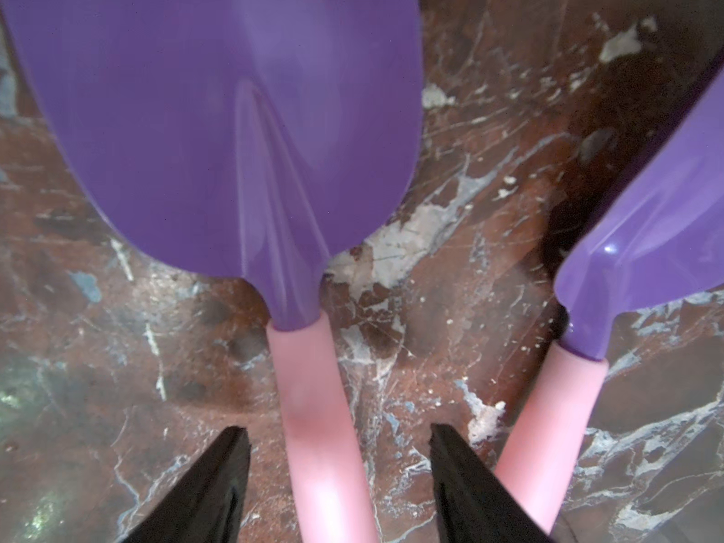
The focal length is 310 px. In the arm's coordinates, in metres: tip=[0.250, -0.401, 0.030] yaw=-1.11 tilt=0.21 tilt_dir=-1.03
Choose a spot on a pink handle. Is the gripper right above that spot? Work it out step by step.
Pink handle: pixel (541, 450)
Going straight down, the gripper lands at: (337, 441)
Offset right in the picture ≈ 0.077 m
Offset up in the picture ≈ -0.020 m
Picture right, in the arm's axes = (cos(yaw), sin(yaw)) = (cos(-1.11), sin(-1.11)) = (0.445, -0.896)
Picture up, in the arm's axes = (-sin(yaw), cos(yaw)) = (0.896, 0.445)
Move = offset right × picture right + offset up × picture up = 0.077 × (0.445, -0.896) + (-0.020) × (0.896, 0.445) = (0.016, -0.078) m
New position = tip + move = (0.250, -0.401) + (0.016, -0.078) = (0.266, -0.479) m
Length of the move = √(0.016² + (-0.078)²) = 0.080 m
Lined up (within 0.02 m)? 0.080 ≥ 0.02, so no
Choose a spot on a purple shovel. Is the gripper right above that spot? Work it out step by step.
Purple shovel: pixel (687, 228)
Going straight down, the gripper lands at: (337, 441)
Offset right in the picture ≈ 0.108 m
Offset up in the picture ≈ 0.057 m
Picture right, in the arm's axes = (cos(yaw), sin(yaw)) = (cos(-1.11), sin(-1.11)) = (0.445, -0.896)
Picture up, in the arm's axes = (-sin(yaw), cos(yaw)) = (0.896, 0.445)
Move = offset right × picture right + offset up × picture up = 0.108 × (0.445, -0.896) + 0.057 × (0.896, 0.445) = (0.099, -0.071) m
New position = tip + move = (0.250, -0.401) + (0.099, -0.071) = (0.349, -0.472) m
Length of the move = √(0.099² + (-0.071)²) = 0.122 m
Lined up (within 0.02 m)? 0.122 ≥ 0.02, so no
